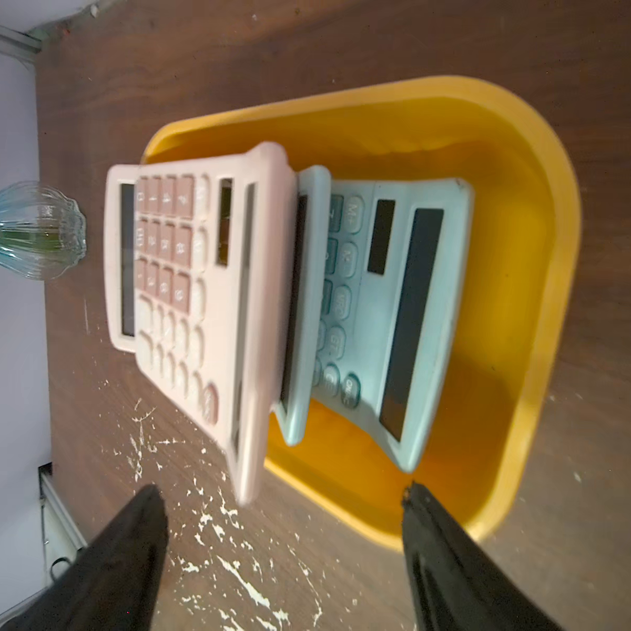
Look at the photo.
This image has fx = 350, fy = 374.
- Give the horizontal offset in the image from the fingertips to the calculator at pixel <397, 237>.
[A] right by 5.1 centimeters
[B] left by 5.1 centimeters
- [A] right by 5.1 centimeters
- Question for the scene: gripper goes 20 centimeters ahead in its facing direction — is the calculator at pixel <397, 237> still beyond it?
[A] No
[B] Yes
- [A] No
